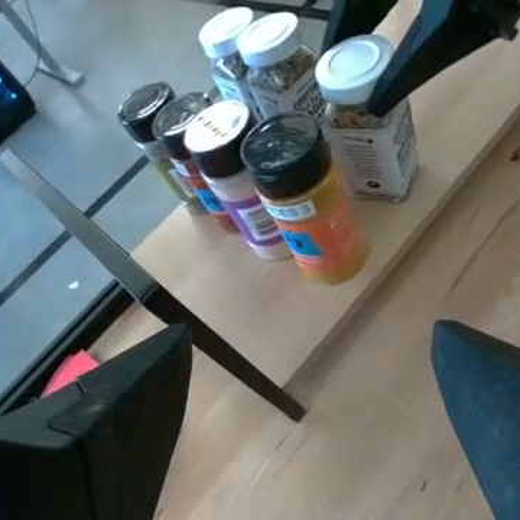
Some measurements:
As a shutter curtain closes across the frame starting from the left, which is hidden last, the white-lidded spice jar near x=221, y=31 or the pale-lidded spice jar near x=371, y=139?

the pale-lidded spice jar

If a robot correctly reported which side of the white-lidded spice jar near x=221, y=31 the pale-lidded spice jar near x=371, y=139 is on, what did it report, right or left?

right

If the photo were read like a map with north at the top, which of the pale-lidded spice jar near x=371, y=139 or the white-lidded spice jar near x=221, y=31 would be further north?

the white-lidded spice jar

